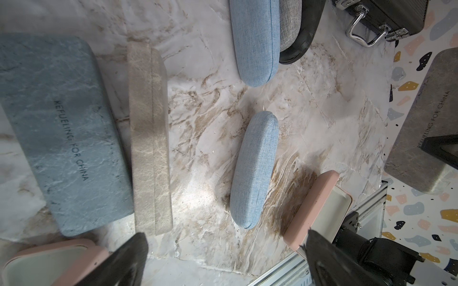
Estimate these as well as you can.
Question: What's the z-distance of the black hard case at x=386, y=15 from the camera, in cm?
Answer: 31.9 centimetres.

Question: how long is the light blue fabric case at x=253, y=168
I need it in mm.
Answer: 155 millimetres.

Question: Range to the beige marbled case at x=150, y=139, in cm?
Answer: 13.7 centimetres.

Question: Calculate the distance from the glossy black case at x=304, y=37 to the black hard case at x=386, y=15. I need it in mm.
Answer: 268 millimetres.

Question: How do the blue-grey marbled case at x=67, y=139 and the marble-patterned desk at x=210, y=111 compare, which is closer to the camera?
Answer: The blue-grey marbled case.

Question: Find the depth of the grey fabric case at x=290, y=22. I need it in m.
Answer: 0.194 metres.

